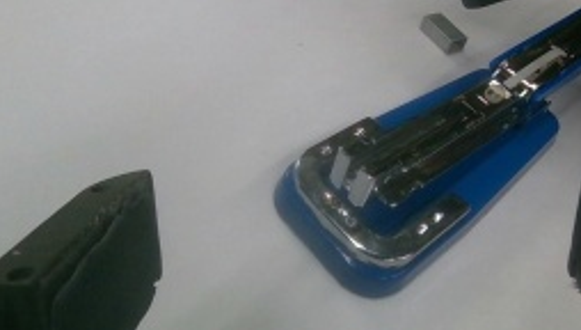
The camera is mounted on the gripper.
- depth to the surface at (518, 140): 206 mm
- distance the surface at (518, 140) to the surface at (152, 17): 176 mm
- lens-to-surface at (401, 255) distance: 157 mm
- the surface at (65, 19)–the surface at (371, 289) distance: 179 mm
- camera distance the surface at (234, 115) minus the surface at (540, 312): 39 mm
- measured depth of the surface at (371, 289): 160 mm
